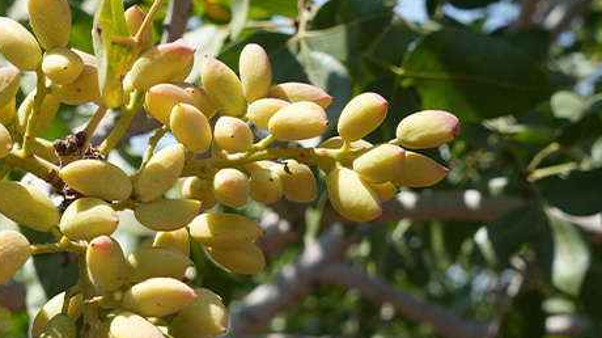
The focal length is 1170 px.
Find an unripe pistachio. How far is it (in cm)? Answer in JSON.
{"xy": [159, 296], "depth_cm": 36.4}
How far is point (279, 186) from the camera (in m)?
0.381
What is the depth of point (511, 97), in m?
0.593
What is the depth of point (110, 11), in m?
0.376
